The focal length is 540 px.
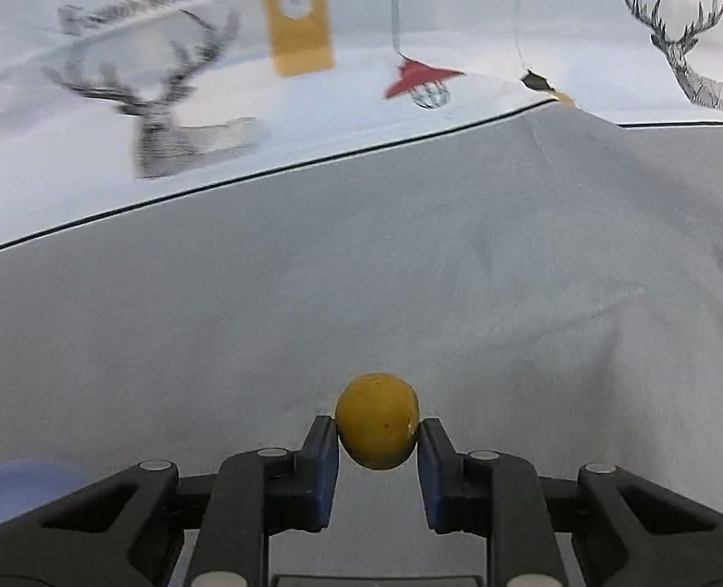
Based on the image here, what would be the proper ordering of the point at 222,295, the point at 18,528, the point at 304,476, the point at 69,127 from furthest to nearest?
1. the point at 69,127
2. the point at 222,295
3. the point at 304,476
4. the point at 18,528

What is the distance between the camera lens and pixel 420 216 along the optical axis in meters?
0.39

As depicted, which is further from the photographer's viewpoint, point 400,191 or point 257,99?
point 257,99

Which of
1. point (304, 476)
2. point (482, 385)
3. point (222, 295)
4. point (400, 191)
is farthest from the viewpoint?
point (400, 191)

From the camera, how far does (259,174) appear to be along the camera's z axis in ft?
1.38

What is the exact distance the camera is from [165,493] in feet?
0.28

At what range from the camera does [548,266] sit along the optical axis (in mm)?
367

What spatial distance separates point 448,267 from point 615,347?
128 mm

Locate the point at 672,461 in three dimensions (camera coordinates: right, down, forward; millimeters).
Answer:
(189, 103, 277)

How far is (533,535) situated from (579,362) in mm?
276

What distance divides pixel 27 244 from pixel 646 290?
48.5 centimetres

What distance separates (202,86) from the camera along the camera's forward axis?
18.57 inches

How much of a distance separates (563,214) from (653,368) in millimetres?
140

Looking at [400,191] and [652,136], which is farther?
[652,136]

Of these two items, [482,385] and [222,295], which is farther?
[222,295]

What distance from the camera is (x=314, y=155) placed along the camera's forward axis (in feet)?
1.41

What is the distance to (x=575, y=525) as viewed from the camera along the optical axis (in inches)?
3.50

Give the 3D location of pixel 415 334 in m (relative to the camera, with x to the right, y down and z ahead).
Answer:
(0.034, 0.026, 0.337)

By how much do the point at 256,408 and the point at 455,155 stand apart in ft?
0.85

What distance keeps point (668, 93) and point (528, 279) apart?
0.35m

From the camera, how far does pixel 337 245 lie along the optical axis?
377mm

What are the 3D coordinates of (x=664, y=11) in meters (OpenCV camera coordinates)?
(0.356, -0.338, 0.498)

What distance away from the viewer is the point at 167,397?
310 millimetres
